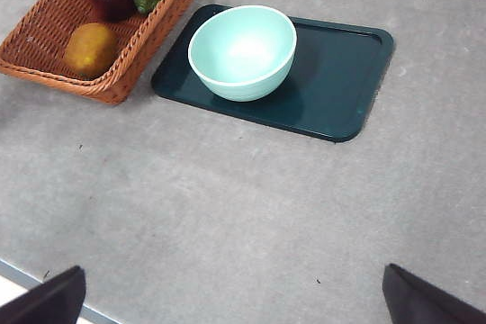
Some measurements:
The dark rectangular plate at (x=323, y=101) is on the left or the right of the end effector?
right
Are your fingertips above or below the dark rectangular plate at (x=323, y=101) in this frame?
below
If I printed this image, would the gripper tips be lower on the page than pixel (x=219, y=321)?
no
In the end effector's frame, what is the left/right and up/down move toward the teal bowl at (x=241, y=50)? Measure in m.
right 0.009 m, then up 0.041 m
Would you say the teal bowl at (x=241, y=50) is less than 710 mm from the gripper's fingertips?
yes
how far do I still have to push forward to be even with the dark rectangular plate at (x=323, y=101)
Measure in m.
roughly 0.349 m
